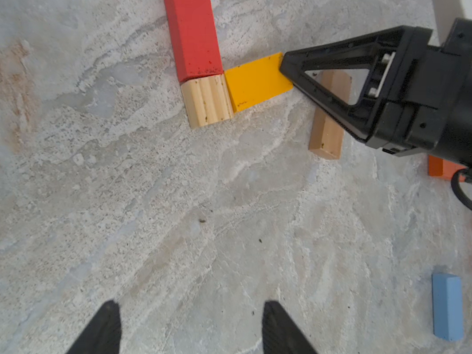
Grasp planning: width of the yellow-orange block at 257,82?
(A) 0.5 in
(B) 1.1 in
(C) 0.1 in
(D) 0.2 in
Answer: B
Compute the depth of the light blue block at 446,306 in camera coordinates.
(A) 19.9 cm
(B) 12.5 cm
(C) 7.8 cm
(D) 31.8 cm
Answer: D
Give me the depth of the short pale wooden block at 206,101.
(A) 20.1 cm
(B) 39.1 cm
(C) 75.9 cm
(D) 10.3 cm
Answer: A
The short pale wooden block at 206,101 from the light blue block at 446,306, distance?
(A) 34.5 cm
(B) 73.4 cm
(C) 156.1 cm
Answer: A
